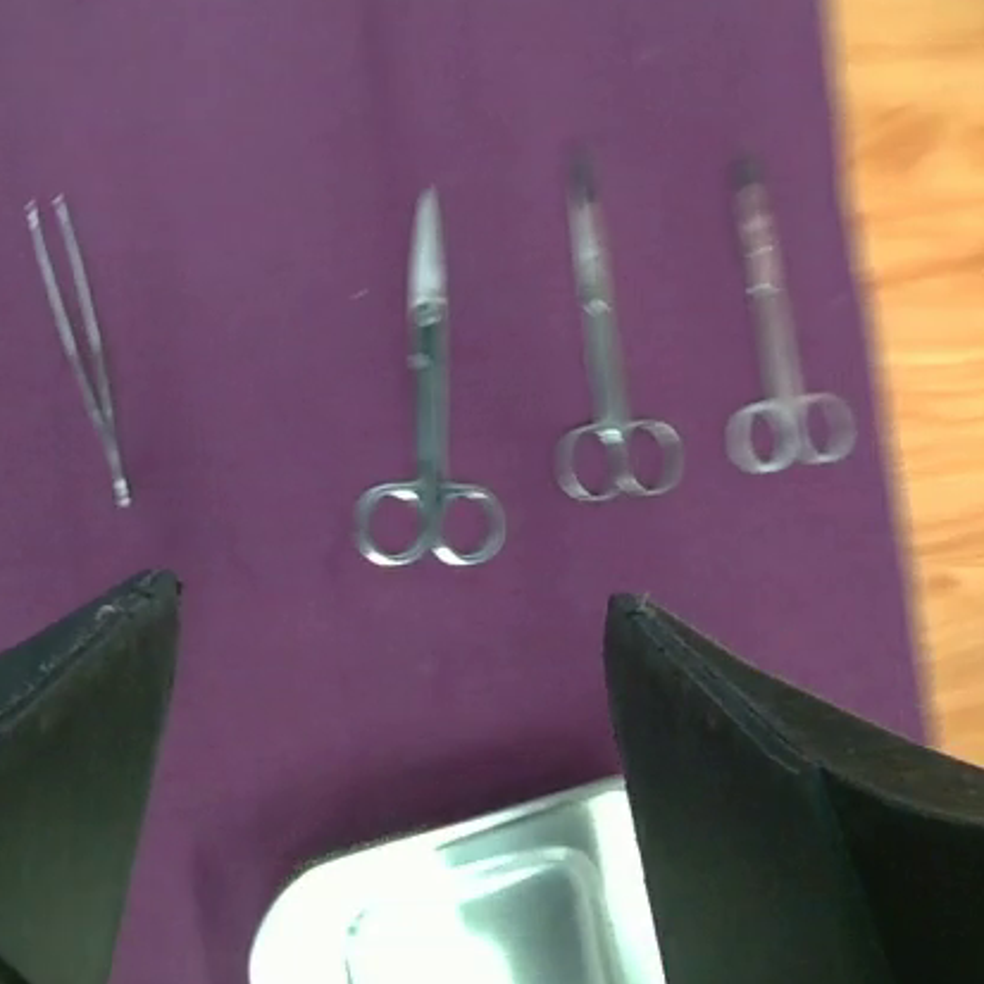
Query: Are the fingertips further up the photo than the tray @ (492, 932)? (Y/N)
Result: Y.
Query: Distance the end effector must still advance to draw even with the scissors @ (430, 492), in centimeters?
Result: 13.0 cm.
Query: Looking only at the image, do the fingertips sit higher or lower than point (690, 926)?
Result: Higher.
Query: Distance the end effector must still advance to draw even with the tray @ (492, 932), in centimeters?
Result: 0.8 cm.
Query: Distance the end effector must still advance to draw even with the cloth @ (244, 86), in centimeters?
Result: 23.2 cm.
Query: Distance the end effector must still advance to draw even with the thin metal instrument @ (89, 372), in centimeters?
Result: 13.9 cm.
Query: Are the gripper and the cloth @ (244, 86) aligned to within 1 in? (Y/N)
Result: N.
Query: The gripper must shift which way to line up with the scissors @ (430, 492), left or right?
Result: Right.
